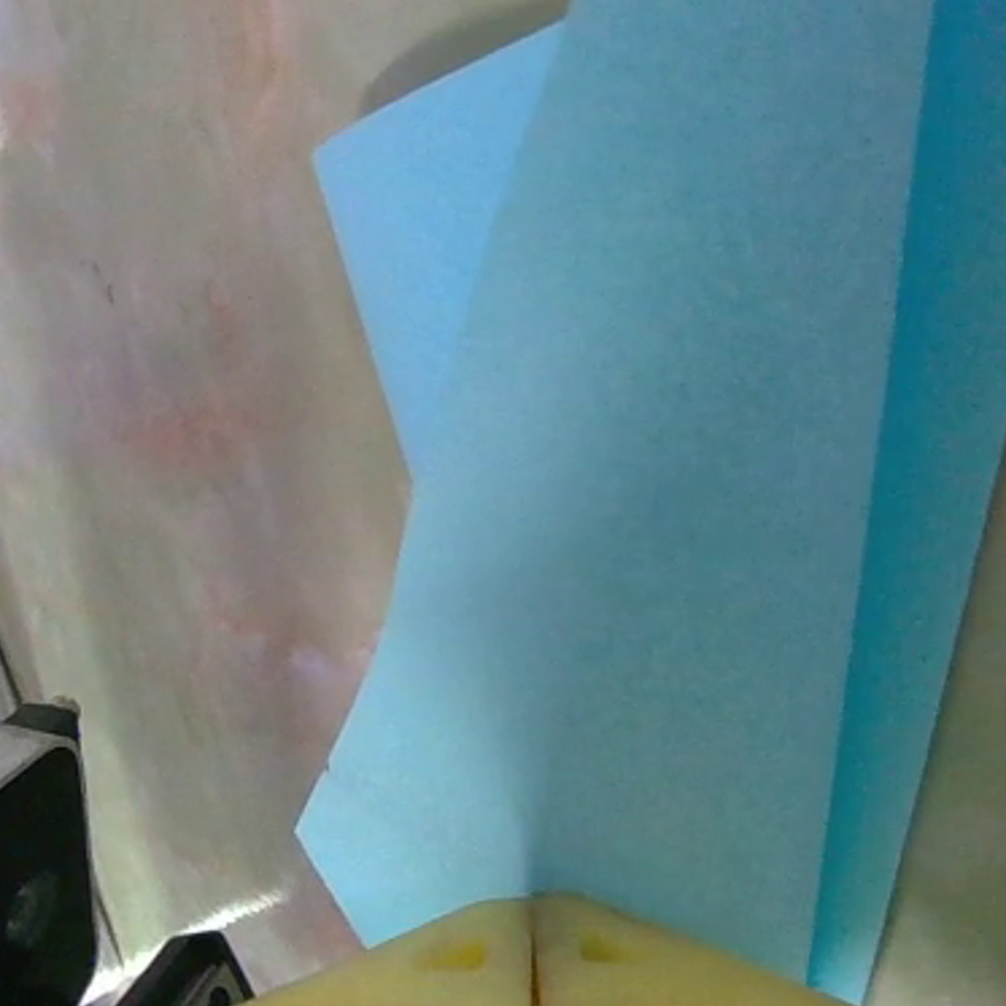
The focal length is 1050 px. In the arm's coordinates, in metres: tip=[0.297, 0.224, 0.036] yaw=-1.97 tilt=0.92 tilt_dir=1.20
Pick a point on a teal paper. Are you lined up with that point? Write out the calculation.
Teal paper: at (600, 710)
Spot straight below the gripper: (660, 868)
Offset right in the image ≈ -0.009 m
Offset up in the image ≈ 0.014 m
Image right, in the arm's axes = (cos(yaw), sin(yaw)) = (cos(-1.97), sin(-1.97)) = (-0.389, -0.921)
Image up, in the arm's axes = (-sin(yaw), cos(yaw)) = (0.921, -0.389)
Move = offset right × image right + offset up × image up = -0.009 × (-0.389, -0.921) + 0.014 × (0.921, -0.389) = (0.016, 0.003) m
Target = tip + move = (0.297, 0.224) + (0.016, 0.003) = (0.313, 0.227) m
Length of the move = √(0.016² + 0.003²) = 0.016 m
Lined up (within 0.02 m)? 0.016 < 0.02, so yes
